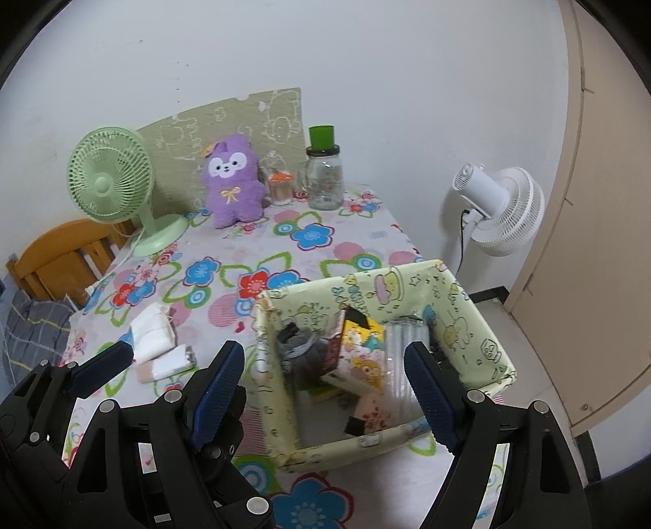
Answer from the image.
From the viewpoint of this photo, the pale yellow cartoon-print box at x=277, y=387 is 18.0 cm away.
The nearer to the camera, of the purple plush toy at x=232, y=185 and the folded white cloth at x=153, y=334, is the folded white cloth.
The cartoon carton at x=362, y=350 appears at a camera distance of 21.5 cm.
A string stretched from the pale yellow cartoon-print box at x=277, y=387 to the cartoon carton at x=362, y=350 would measure 8.1 cm.
